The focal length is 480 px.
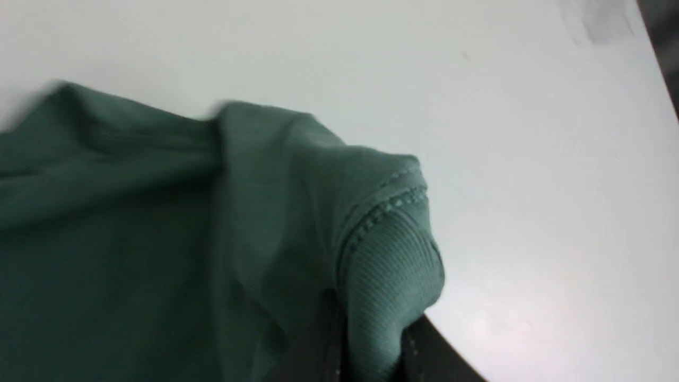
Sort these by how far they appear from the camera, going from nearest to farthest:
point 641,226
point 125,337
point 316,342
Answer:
point 316,342, point 125,337, point 641,226

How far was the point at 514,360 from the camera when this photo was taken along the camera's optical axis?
0.34 metres

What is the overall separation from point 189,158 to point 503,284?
235 millimetres

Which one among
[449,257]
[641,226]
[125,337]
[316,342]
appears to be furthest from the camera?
[641,226]

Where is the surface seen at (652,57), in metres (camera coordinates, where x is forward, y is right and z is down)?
(0.419, 0.263, -0.124)

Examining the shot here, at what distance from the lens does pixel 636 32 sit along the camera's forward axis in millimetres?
420

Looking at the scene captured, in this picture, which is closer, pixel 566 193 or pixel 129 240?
pixel 129 240

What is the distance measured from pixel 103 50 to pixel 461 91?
0.25 metres

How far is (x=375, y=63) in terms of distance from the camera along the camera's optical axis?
0.36 meters

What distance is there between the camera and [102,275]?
22.6cm

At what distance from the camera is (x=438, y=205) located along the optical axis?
1.143ft

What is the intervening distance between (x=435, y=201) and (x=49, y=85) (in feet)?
0.87

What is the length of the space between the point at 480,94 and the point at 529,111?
43mm

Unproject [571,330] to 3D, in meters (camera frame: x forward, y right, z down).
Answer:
(0.350, 0.160, 0.095)

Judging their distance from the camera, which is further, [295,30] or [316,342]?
[295,30]

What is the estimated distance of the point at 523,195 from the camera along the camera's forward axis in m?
0.36

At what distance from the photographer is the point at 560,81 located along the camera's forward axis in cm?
39.2

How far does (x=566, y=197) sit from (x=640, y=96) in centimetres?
12.1

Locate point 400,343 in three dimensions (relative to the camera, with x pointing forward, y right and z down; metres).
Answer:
(0.088, 0.009, 0.026)

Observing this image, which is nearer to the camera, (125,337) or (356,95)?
(125,337)

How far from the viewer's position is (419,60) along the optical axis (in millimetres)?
366

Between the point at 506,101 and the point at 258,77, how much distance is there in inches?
7.51

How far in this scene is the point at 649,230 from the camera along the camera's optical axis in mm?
382
